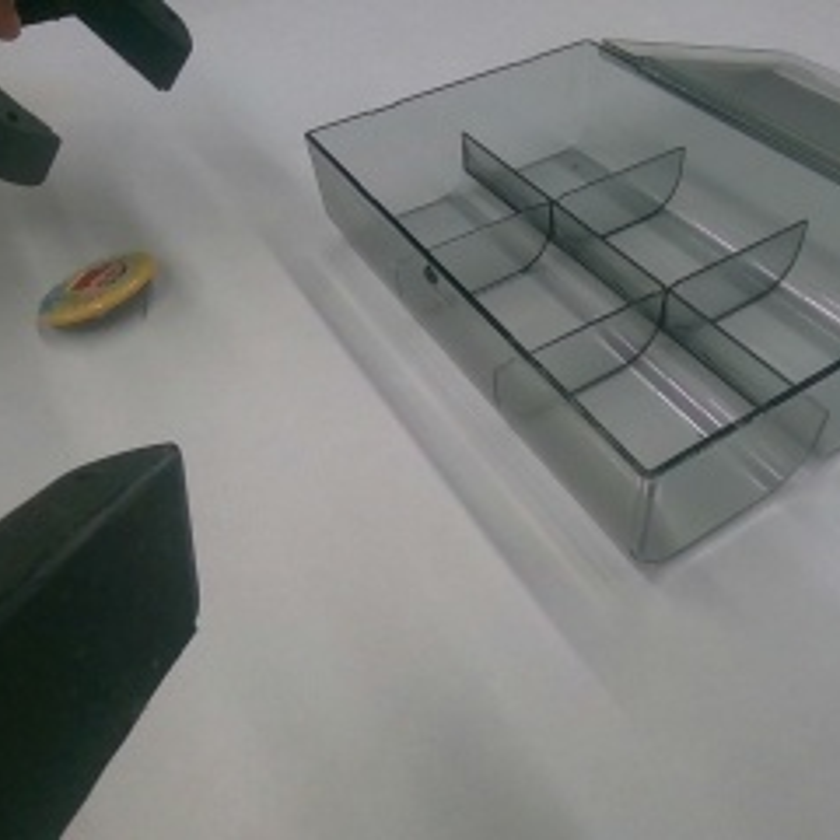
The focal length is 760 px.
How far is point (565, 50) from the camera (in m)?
0.293
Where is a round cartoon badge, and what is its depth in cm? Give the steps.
Pixel: (117, 278)
Edge pixels: (42, 324), (152, 255)
Size in pixels = sqrt((152 - 42)^2 + (324 - 255)^2) = 130 px
Actual size: about 4.4 cm
Distance from the camera = focal length * actual size / size in pixels = 760 * 4.4 / 130 = 25.7 cm
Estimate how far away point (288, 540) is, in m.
0.205
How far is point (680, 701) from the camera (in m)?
0.170
